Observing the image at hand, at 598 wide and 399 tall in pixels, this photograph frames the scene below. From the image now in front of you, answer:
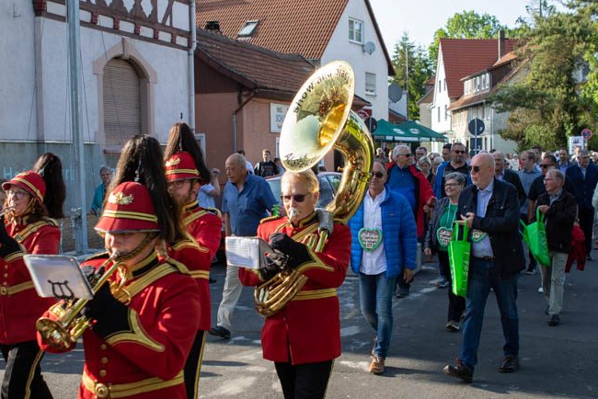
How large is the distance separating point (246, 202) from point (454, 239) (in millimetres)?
2689

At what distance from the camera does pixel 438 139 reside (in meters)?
32.5

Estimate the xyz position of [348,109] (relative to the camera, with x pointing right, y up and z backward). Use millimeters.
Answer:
(293, 533, -4778)

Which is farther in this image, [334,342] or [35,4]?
[35,4]

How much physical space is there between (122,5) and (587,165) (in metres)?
10.5

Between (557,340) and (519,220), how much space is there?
7.03 feet

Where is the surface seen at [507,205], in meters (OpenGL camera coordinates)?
(1.77, -0.05, -6.78)

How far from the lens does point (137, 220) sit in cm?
299

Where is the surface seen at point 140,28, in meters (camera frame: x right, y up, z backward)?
(-3.64, 3.91, -18.54)

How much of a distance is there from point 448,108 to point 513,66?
12.8m

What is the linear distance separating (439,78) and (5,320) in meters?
76.1

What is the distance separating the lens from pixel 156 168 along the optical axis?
11.3 feet

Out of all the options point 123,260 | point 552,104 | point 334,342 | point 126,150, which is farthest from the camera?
point 552,104

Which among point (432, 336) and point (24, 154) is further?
point (24, 154)

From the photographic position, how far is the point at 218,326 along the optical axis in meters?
8.45

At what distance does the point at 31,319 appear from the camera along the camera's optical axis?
4682mm

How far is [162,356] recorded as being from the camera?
2881 millimetres

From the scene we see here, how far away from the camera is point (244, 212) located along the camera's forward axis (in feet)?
28.9

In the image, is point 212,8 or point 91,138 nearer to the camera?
point 91,138

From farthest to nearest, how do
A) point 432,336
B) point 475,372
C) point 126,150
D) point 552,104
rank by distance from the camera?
point 552,104 → point 432,336 → point 475,372 → point 126,150

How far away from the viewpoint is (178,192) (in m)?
5.13

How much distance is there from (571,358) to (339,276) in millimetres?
4070

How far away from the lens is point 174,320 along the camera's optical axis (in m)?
2.97
